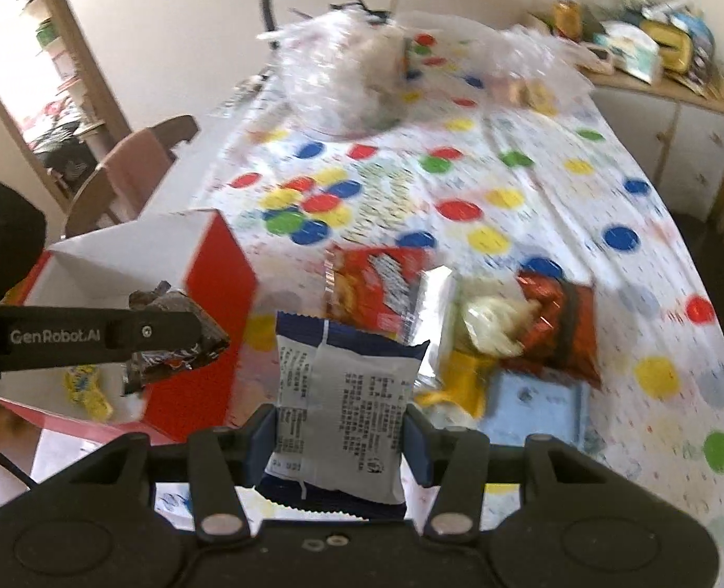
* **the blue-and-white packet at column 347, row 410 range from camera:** 13.2 cm
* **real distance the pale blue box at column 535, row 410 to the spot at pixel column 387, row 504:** 18.5 cm
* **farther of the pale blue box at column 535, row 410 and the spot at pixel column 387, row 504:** The pale blue box at column 535, row 410
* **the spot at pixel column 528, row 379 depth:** 28.4 cm
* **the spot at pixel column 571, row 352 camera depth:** 27.3 cm
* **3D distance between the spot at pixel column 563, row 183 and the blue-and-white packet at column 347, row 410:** 45.8 cm
